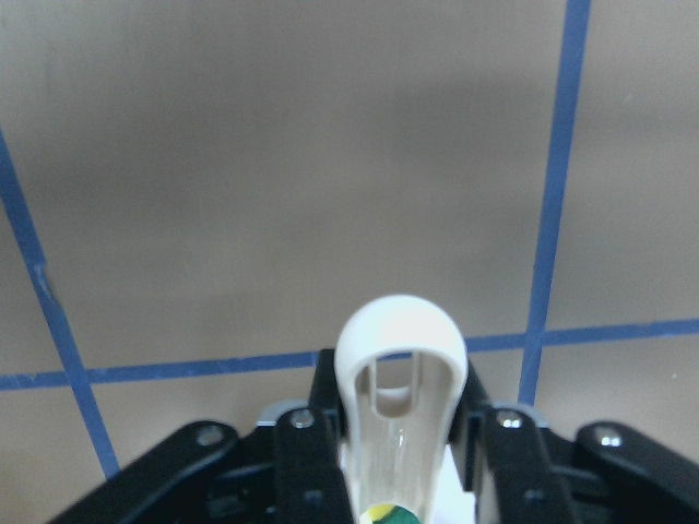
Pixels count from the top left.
Of the pair the spot at pixel [447, 45] and the spot at pixel [528, 452], the one farther out is the spot at pixel [447, 45].
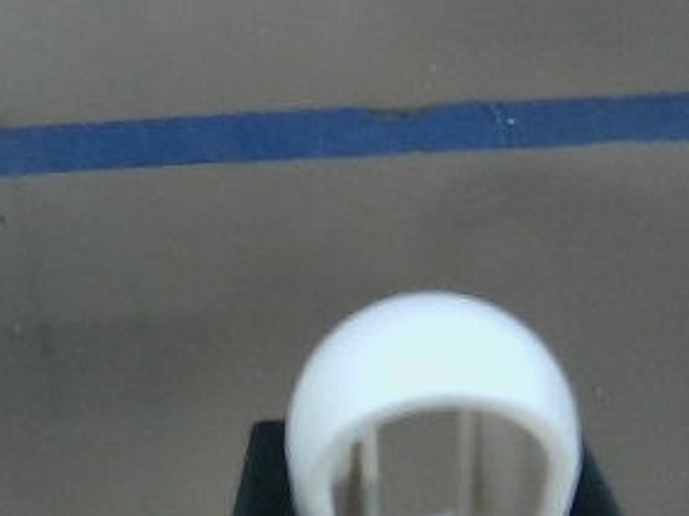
Of the pair the spot at pixel [480, 470] and the spot at pixel [127, 88], the one farther out is the spot at pixel [127, 88].
